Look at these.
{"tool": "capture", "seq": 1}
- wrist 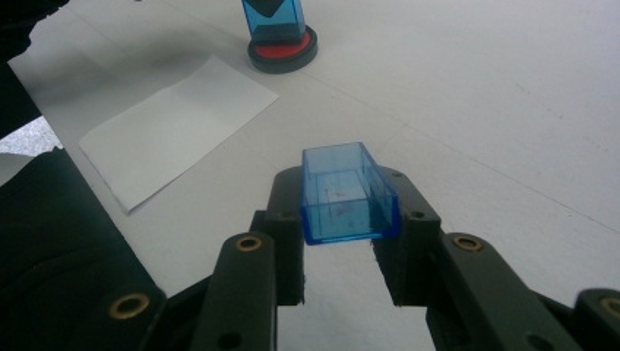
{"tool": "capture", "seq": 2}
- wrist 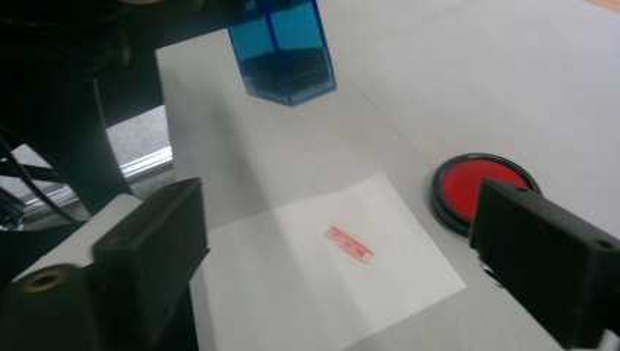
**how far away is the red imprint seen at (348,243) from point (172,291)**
15.9cm

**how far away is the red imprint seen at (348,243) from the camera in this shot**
22.0cm

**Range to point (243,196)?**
26.0cm

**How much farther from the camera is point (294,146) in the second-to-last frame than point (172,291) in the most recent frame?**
17.1cm

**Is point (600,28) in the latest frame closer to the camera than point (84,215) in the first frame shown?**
no

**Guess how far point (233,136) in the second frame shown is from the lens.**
30.9cm

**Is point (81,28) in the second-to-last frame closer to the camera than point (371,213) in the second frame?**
no

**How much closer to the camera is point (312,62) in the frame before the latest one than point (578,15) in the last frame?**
4.9cm

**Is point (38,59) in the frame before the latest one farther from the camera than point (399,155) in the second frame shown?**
yes

